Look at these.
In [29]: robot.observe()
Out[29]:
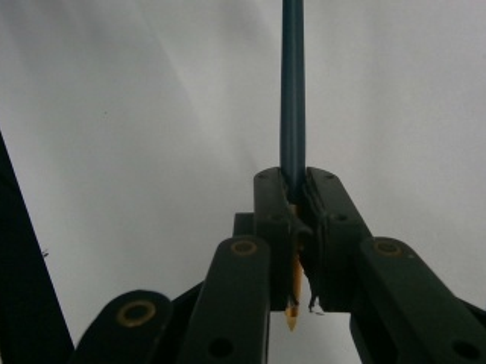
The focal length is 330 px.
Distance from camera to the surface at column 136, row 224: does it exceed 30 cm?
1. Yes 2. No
2
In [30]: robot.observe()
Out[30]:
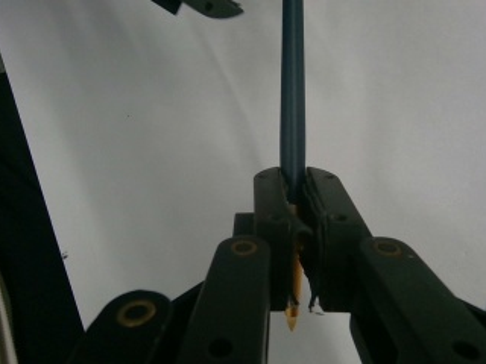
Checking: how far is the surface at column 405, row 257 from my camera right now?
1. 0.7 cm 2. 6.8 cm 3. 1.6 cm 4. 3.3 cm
2
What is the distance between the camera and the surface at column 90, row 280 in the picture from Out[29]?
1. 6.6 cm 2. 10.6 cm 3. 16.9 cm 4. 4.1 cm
3
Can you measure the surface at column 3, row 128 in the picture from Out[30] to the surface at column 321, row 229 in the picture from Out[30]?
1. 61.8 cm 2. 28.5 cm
2
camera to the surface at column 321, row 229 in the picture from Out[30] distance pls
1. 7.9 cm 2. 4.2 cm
1
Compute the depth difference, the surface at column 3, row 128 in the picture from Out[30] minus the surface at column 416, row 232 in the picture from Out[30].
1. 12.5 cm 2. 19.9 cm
1
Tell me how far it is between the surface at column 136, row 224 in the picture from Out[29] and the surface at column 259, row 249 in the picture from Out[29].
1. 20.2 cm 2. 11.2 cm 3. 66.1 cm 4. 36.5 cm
2
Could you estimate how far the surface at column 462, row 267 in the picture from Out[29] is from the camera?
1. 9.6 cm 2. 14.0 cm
2
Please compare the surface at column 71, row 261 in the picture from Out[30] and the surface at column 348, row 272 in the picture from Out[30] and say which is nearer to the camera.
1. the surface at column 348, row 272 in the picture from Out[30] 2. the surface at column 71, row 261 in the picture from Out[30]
1
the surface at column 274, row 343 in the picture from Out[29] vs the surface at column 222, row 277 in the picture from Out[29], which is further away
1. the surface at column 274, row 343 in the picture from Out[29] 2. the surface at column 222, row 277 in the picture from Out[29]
1
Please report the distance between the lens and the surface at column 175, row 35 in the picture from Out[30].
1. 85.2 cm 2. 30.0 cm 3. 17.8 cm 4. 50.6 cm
3
